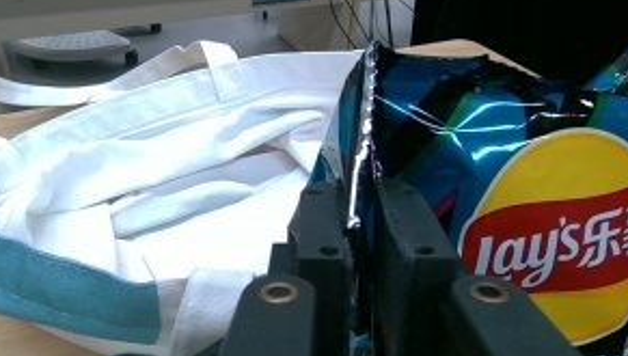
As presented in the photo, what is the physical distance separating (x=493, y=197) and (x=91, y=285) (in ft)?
0.48

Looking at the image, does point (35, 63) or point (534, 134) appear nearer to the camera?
point (534, 134)

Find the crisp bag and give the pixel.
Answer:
(542,193)

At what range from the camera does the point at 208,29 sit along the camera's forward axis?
2145 mm

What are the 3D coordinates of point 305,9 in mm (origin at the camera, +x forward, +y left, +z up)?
(1878, 35, 667)

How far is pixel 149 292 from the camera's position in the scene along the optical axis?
0.574ft

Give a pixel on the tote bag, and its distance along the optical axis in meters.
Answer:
[119,182], 0.334 meters

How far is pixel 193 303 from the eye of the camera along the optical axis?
0.558 ft

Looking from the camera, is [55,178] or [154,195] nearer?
[55,178]

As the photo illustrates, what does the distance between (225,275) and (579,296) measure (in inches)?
4.69

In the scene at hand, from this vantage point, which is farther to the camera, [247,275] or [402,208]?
[247,275]

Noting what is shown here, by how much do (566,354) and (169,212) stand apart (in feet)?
1.01

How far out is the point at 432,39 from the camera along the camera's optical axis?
1515 mm

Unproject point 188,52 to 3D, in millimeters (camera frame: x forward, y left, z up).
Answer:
(426, 114, 113)

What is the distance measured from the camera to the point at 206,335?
17.0cm

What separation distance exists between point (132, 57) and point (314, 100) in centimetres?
166.6

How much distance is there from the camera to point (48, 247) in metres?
0.29

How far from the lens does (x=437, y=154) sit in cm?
11.3

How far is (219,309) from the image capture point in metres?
0.17
